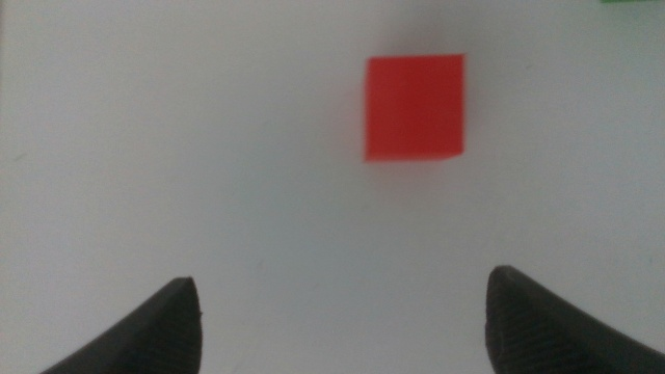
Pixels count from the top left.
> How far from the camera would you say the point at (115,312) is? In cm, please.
From the lens, the point at (115,312) is about 29.3 cm away.
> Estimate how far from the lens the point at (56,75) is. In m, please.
Measured from the camera, the point at (56,75) is 0.298 m away.
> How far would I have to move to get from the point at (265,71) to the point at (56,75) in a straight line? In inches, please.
The estimated distance from the point at (56,75) to the point at (265,71) is 5.2 in.
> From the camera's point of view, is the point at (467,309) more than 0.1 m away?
yes
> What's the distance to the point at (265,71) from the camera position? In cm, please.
From the viewpoint of this photo, the point at (265,71) is 29.2 cm away.
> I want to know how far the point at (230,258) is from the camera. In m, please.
The camera sees the point at (230,258) at a depth of 0.291 m.
